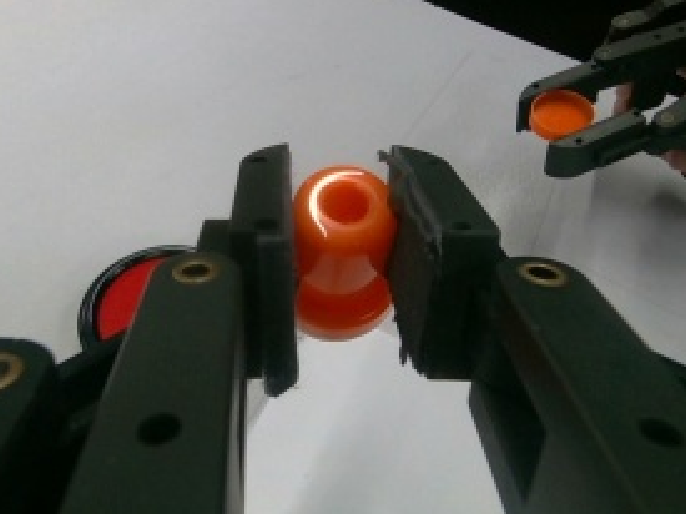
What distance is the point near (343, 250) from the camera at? ~9.4cm
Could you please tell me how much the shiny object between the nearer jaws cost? Sorry, I can't tell its price from the photo.
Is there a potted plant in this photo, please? No, there isn't one in view.
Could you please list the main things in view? Two dark grippers, two orange objects, a red disc with a black rim, and a pale surface.
